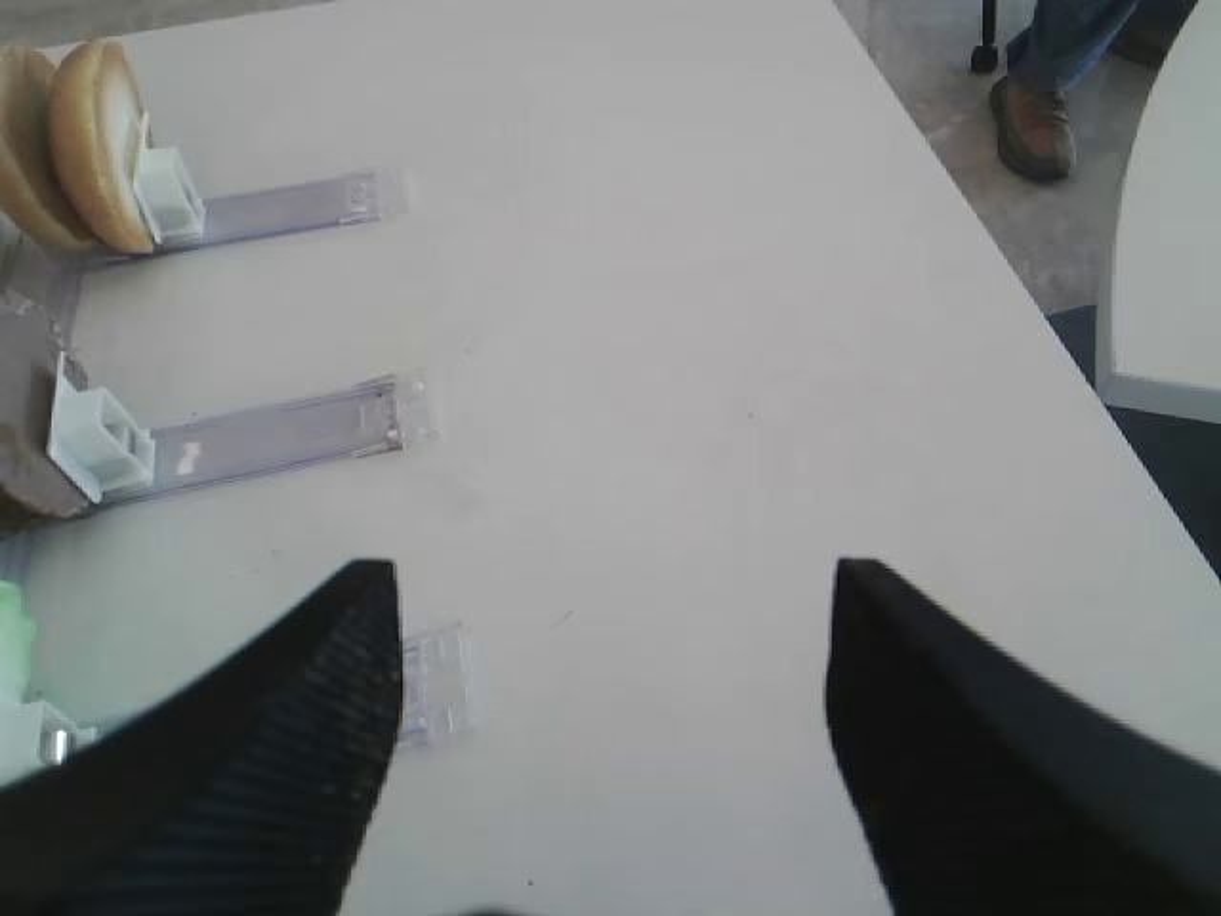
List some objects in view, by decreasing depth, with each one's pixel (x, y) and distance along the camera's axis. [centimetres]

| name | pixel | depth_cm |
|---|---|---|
| brown shoe | [1036, 142] | 176.2 |
| white table | [1158, 350] | 48.9 |
| white plastic block | [172, 210] | 46.6 |
| white table | [695, 312] | 43.4 |
| bread bun | [31, 195] | 41.4 |
| bread bun | [96, 105] | 40.8 |
| clear plastic rail | [384, 413] | 40.4 |
| white plastic block | [94, 439] | 35.8 |
| dark brown object | [33, 487] | 33.7 |
| light green object | [18, 630] | 31.7 |

